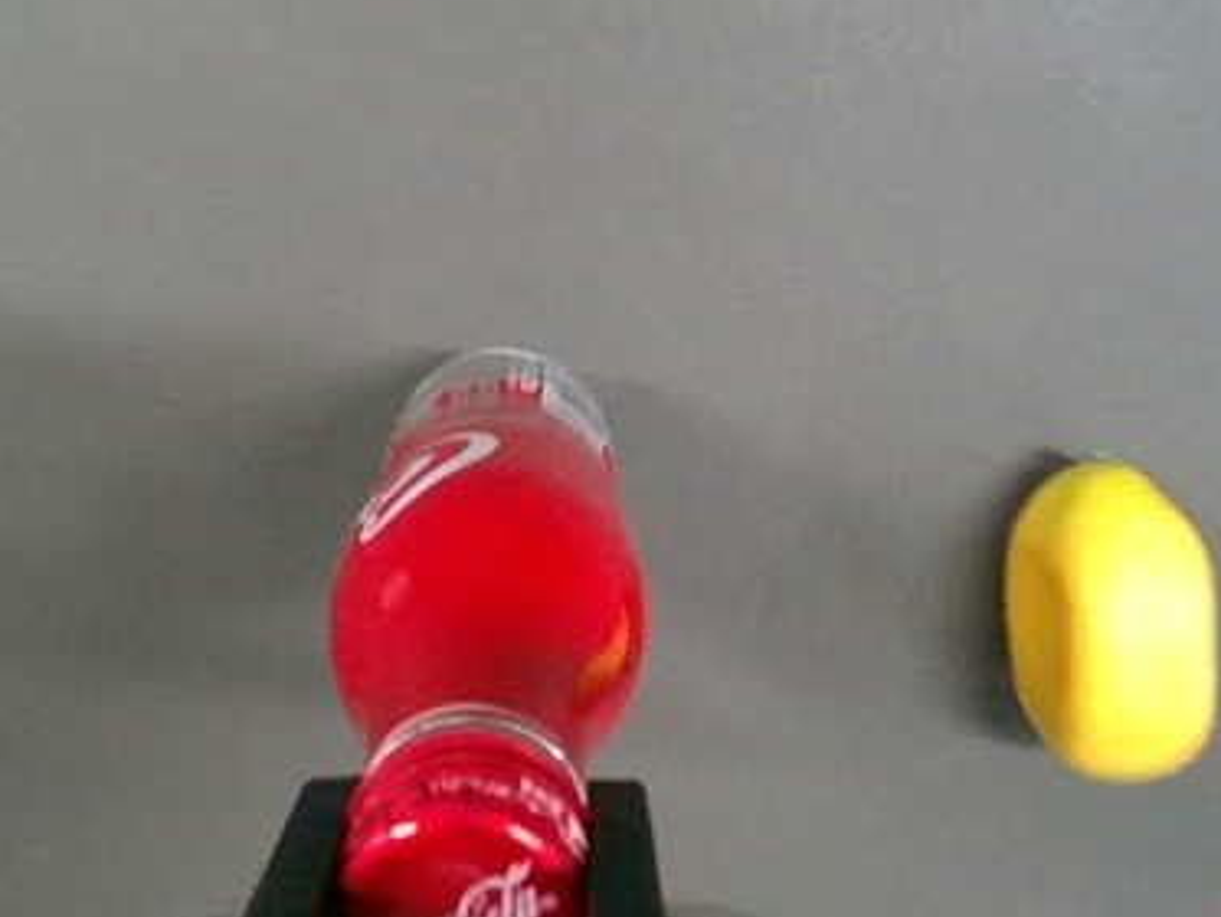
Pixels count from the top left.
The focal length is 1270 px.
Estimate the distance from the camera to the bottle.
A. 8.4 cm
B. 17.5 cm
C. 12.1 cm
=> B
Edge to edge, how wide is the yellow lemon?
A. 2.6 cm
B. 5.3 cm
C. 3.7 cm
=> B
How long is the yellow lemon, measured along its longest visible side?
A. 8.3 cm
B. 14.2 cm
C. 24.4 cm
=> A
